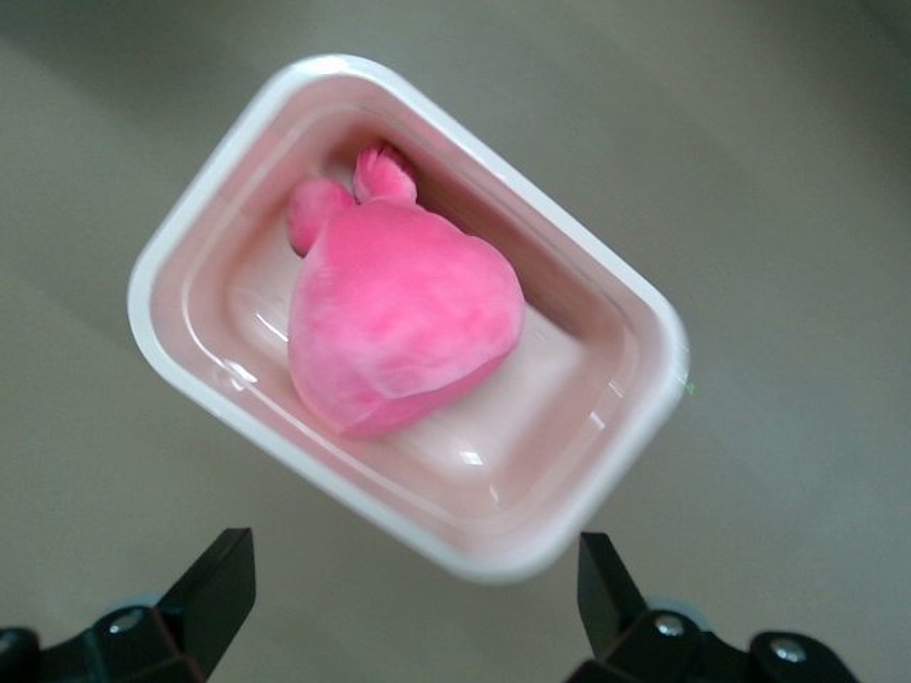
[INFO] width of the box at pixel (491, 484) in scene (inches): 9.5
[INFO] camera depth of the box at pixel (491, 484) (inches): 20.2
